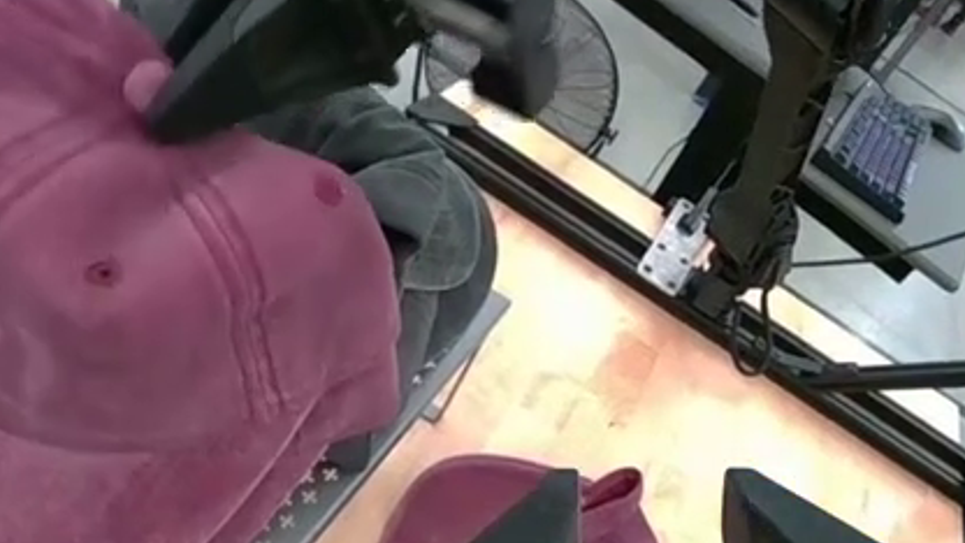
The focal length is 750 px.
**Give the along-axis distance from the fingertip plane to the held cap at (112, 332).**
About 11.4 cm.

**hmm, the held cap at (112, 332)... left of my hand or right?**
Left.

